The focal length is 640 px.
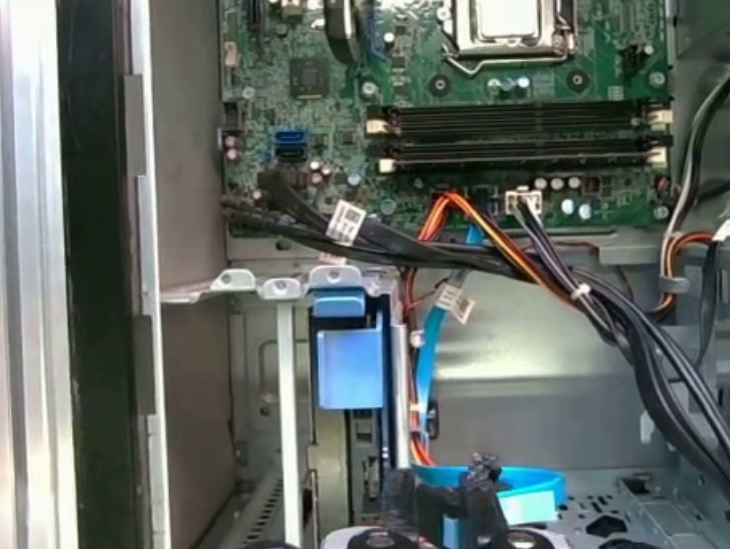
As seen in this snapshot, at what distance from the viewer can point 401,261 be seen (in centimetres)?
29.4

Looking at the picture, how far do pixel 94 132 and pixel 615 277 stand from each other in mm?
277

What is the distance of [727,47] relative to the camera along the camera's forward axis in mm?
318

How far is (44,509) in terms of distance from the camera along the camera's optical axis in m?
0.394

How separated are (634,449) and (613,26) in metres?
0.240

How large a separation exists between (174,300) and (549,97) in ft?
0.755

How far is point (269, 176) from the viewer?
304 mm

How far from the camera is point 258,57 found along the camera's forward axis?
1.147ft

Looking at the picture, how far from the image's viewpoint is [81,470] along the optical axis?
0.204 m

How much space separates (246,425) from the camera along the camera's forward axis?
1.230 feet

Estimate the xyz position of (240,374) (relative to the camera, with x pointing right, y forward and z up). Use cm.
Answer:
(-7.1, 37.4, -5.7)

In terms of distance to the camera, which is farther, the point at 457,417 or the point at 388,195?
the point at 457,417

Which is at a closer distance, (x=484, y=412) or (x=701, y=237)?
(x=701, y=237)

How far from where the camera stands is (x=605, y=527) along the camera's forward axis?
318 mm

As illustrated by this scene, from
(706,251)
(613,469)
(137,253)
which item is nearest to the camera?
(137,253)

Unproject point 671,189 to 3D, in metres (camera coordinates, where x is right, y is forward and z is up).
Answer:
(0.167, 0.334, 0.046)

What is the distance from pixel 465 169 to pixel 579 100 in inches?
2.82

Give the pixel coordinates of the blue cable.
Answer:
[505, 493]
